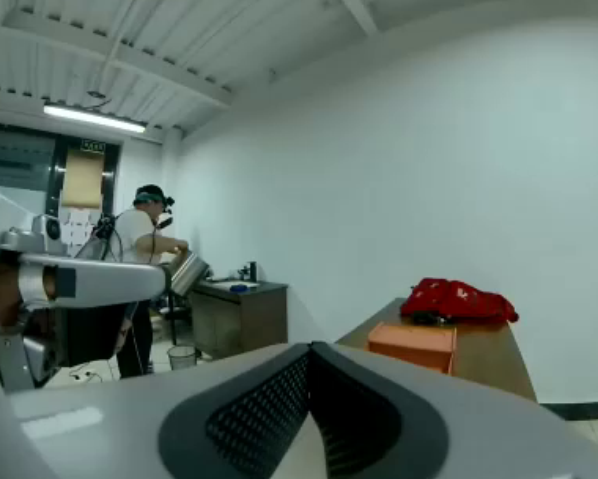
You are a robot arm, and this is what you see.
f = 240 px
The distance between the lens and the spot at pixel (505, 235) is 3.3 ft.
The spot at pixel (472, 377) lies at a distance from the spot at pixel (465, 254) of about 2.8 ft.
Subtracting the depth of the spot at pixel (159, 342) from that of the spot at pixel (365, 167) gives -3.0 ft.
